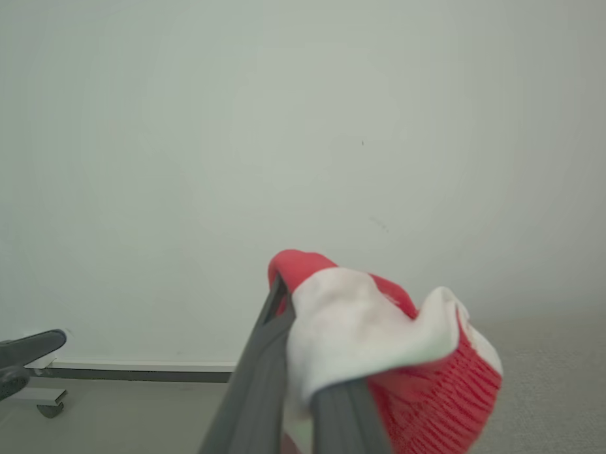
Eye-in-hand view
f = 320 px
**Question:** the depth at the spot at pixel (0, 57) in centimetres? Just the number.
**Answer:** 67.4

**Question:** the depth at the spot at pixel (27, 105) in centimetres? Just the number.
**Answer:** 70.2

**Question:** the depth at the spot at pixel (322, 134) in centimetres? Just the number.
**Answer:** 62.0

**Question:** the depth at the spot at pixel (505, 10) in centimetres? Just the number.
**Answer:** 51.4

**Question:** the depth at the spot at pixel (202, 339) in centimetres? Just the number.
**Answer:** 82.8

